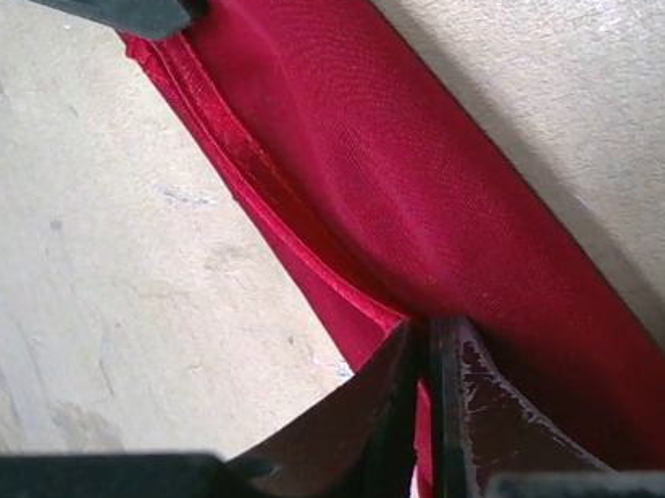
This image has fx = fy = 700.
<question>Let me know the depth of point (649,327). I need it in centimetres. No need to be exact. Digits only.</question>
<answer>12</answer>
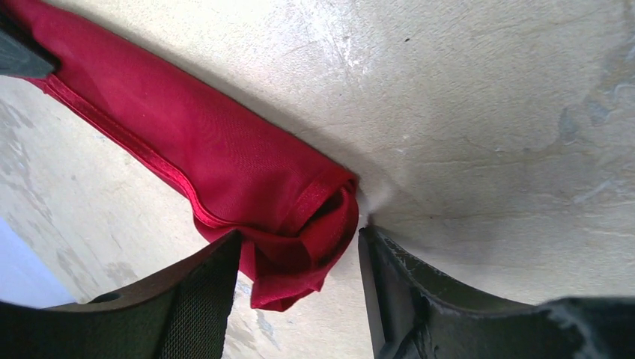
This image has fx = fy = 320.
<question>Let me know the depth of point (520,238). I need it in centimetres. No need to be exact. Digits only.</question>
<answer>12</answer>
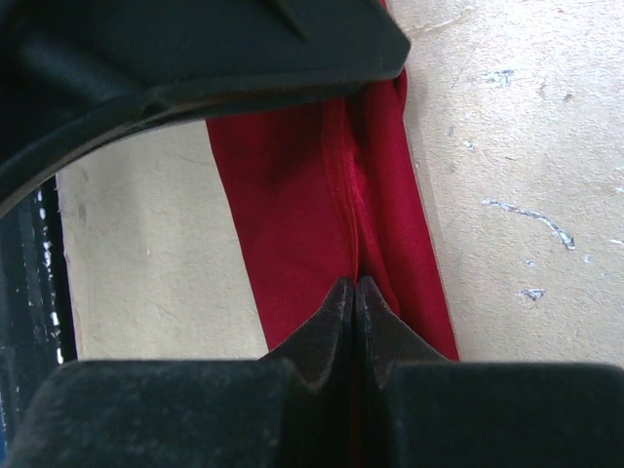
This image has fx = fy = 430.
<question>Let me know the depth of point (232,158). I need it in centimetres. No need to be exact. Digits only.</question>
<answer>17</answer>
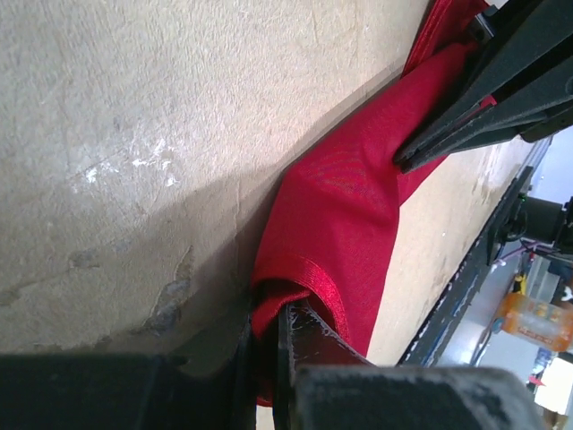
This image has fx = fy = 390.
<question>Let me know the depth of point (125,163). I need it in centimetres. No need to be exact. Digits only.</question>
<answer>10</answer>
